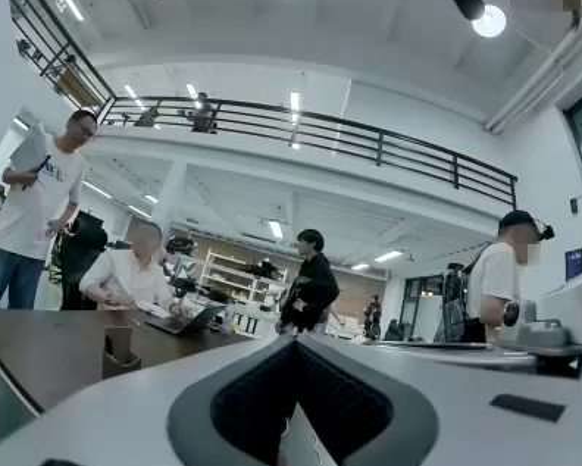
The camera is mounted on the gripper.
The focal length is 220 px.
pen holder visible? Write 1 for yes and 0 for no.
Answer: 1
Please tell me the depth of pixel (432,58) as seen from the camera. Tell me briefly.
Answer: Looking through the camera, pixel (432,58) is about 301 cm away.
